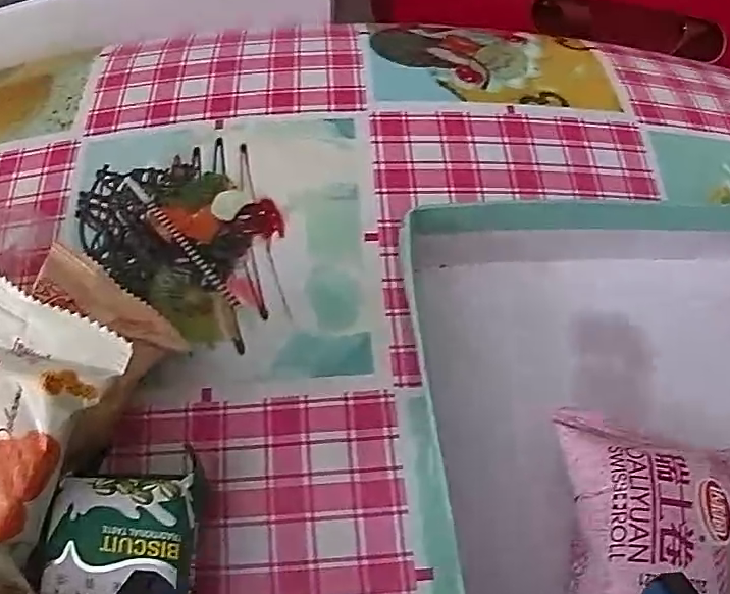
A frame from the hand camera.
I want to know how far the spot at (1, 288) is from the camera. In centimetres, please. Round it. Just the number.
16
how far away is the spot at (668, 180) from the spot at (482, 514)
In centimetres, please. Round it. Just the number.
18
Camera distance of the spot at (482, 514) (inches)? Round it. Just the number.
7
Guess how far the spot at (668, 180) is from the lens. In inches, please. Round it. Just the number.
10
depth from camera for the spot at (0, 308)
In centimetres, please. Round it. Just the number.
16
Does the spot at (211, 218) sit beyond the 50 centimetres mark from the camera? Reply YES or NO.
NO
